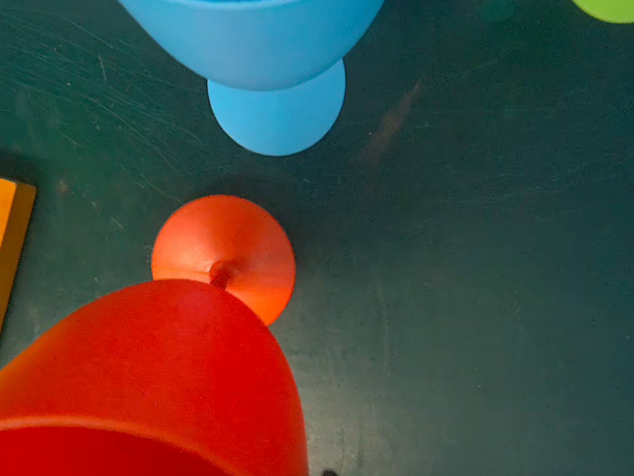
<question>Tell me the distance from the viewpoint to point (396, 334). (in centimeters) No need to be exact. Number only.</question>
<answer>24</answer>
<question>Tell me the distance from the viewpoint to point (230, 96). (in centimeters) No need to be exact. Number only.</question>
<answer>24</answer>
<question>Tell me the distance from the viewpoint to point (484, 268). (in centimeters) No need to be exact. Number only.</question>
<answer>25</answer>
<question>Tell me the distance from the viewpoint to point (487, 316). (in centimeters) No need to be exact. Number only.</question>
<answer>25</answer>
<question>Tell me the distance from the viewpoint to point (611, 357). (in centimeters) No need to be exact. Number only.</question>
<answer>25</answer>
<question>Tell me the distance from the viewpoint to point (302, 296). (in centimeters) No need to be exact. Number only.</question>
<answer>24</answer>
